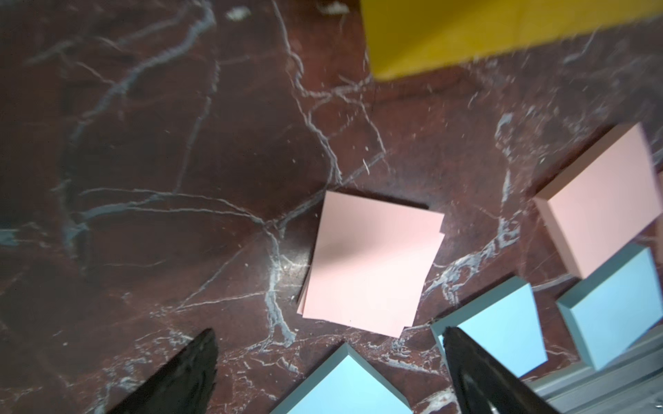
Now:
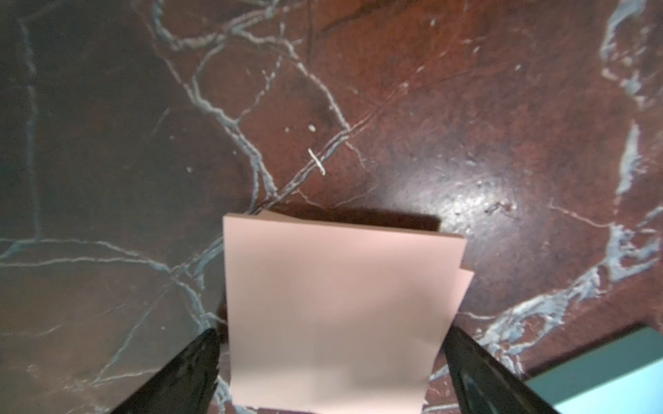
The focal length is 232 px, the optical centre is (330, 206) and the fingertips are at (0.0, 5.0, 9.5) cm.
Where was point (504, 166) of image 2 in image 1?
[455, 181]
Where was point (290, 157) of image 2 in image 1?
[352, 162]
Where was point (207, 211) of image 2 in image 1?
[299, 187]
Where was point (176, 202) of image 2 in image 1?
[280, 179]
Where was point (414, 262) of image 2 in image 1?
[420, 226]
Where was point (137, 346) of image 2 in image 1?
[222, 278]
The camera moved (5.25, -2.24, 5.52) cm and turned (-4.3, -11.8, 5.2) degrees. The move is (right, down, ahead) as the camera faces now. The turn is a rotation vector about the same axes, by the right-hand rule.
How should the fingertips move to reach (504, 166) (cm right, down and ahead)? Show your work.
Same point in image 1: (455, 181)
Lens distortion: small
Without the rotation = (455, 181) rotated by (4.3, 11.8, -5.2) degrees = (524, 142)
Shift in y = 142 - 166 = -24 px
Pixels from centre = 142 - 206 = -64 px
Depth = (focal length × move down - pixels from centre × move ahead) / shift = (232 × (-2.24) - (-64) × 5.52) / (-24) = (-519.68 - (-353.28)) / (-24) = -166.4 / (-24) = 6.9 cm
Right of the camera = (x - centre x) × depth / focal length = (504 - 330) × 6.9 / 232 = 5.2 cm
Down from the camera = (y - centre y) × depth / focal length = (166 - 206) × 6.9 / 232 = -1.2 cm
Offset = (right, down, depth) - fingertips = (5.2, -1.2, 6.9) - (0.0, 5.0, 9.5) = (5.2, -6.2, -2.6) cm
Is that point where the fingertips would close? no
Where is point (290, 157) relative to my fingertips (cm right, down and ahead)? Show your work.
Same point in image 1: (352, 162)
Lens distortion: small
Without the rotation = (352, 162) rotated by (4.3, 11.8, -5.2) degrees = (397, 137)
Shift in x = 397 - 290 = 107 px
Pixels from centre = 397 - 330 = 67 px
Depth = (focal length × move right - pixels from centre × move ahead) / shift = (232 × 5.25 - 67 × 5.52) / 107 = (1218 - 369.84) / 107 = 848.16 / 107 = 7.9 cm
Right of the camera = (x - centre x) × depth / focal length = (290 - 330) × 7.9 / 232 = -1.4 cm
Down from the camera = (y - centre y) × depth / focal length = (157 - 206) × 7.9 / 232 = -1.7 cm
Offset = (right, down, depth) - fingertips = (-1.4, -1.7, 7.9) - (0.0, 5.0, 9.5) = (-1.4, -6.7, -1.6) cm
Is that point where the fingertips would close? no
